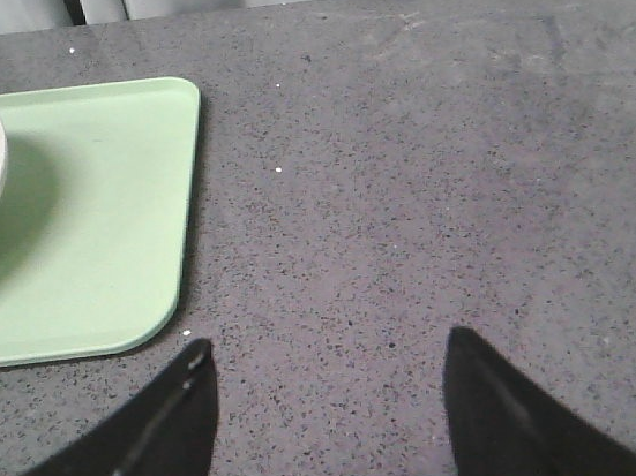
Checking: how far is point [276, 335] from point [492, 187] (millimetres)? A rough figure will do. Tell me briefly. -> Roughly 180 mm in a straight line.
In terms of distance to the camera, which is greater: point [276, 335] or point [200, 216]? Tell me briefly. -> Point [200, 216] is more distant.
distance from camera to point [260, 415] (millimetres)? A rough figure will do. Tell me briefly. -> Point [260, 415] sits about 295 mm away.
From this vantage point, how far off is point [492, 187] (millimetres)? A rough figure will do. Tell me briefly. -> It's about 387 mm away.
Depth reading at point [329, 398] (millimetres)? A rough figure will do. Tell me briefly. -> That's 298 mm.
